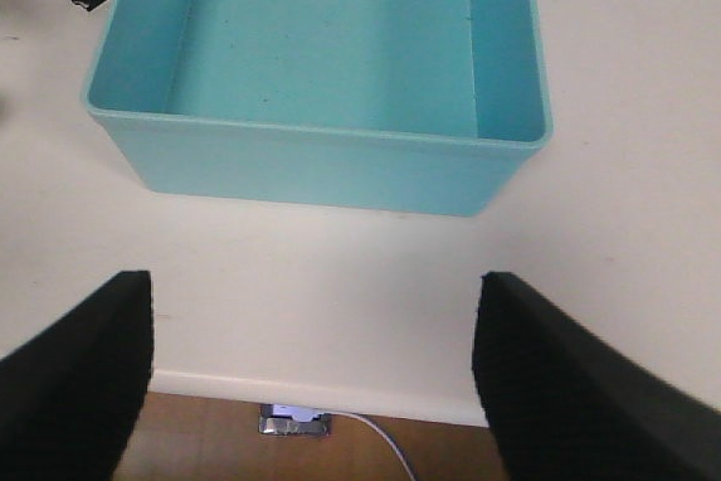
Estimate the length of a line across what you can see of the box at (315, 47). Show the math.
Real span ≈ 23.6 cm
Opposite edges: (101, 47), (539, 47)
Span in pixels = 539 − 101 = 438 px
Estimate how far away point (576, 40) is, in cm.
47.7
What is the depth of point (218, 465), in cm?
96.4
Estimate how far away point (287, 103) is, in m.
0.43
